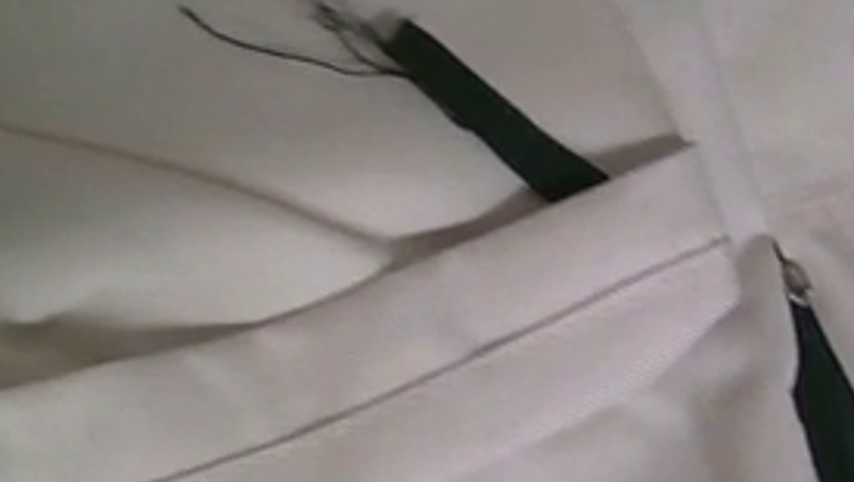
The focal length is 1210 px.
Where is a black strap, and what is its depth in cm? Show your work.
Position in the image: (554, 172)
Opposite edges: (382, 33), (582, 192)
Size in pixels = √((582 − 382)² + (192 − 33)²) = 256 px
True size ≈ 4.7 cm
Distance = focal length × true size / size in pixels = 1210 × 4.7 / 256 = 22.2 cm
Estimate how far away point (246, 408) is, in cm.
20.1
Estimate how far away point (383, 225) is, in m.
0.221
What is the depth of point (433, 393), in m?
0.218
